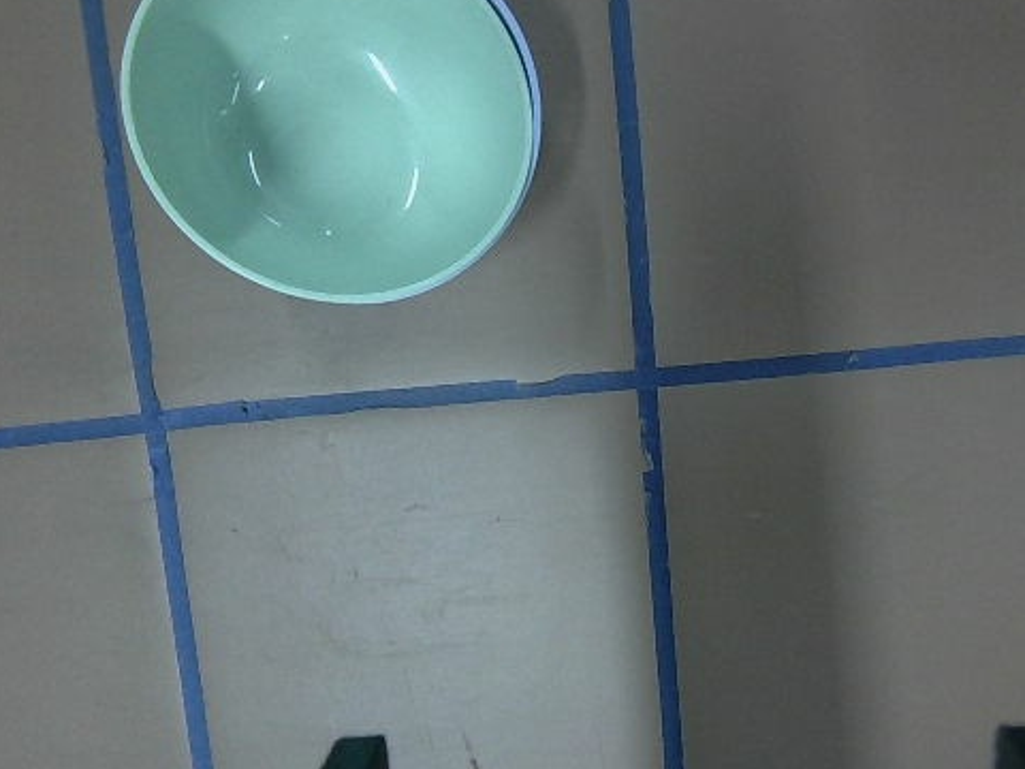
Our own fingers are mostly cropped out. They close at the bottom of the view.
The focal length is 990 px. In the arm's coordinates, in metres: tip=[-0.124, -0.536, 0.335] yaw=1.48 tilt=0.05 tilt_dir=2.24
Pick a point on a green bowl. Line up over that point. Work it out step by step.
Green bowl: pixel (329, 112)
Spot straight below the gripper: (613, 463)
Error right in the image ≈ -0.127 m
Error up in the image ≈ 0.168 m
Image right, in the arm's axes = (cos(yaw), sin(yaw)) = (cos(1.48), sin(1.48)) = (0.091, 0.996)
Image up, in the arm's axes = (-sin(yaw), cos(yaw)) = (-0.996, 0.091)
Move = error right × image right + error up × image up = -0.127 × (0.091, 0.996) + 0.168 × (-0.996, 0.091) = (-0.179, -0.111) m
Goal = tip + move = (-0.124, -0.536) + (-0.179, -0.111) = (-0.303, -0.647) m
Distance to move = √((-0.179)² + (-0.111)²) = 0.211 m
Lined up already (within 0.02 m)? 0.211 ≥ 0.02, so no
